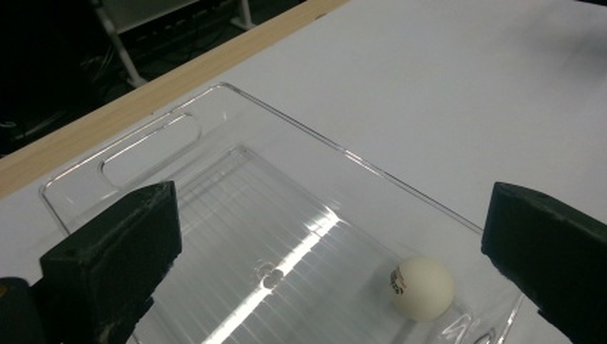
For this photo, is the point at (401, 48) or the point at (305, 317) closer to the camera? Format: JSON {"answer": "point at (305, 317)"}
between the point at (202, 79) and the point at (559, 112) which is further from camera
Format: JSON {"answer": "point at (202, 79)"}
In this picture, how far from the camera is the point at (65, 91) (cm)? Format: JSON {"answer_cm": 122.4}
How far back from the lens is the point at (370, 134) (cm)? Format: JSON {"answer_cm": 33.5}
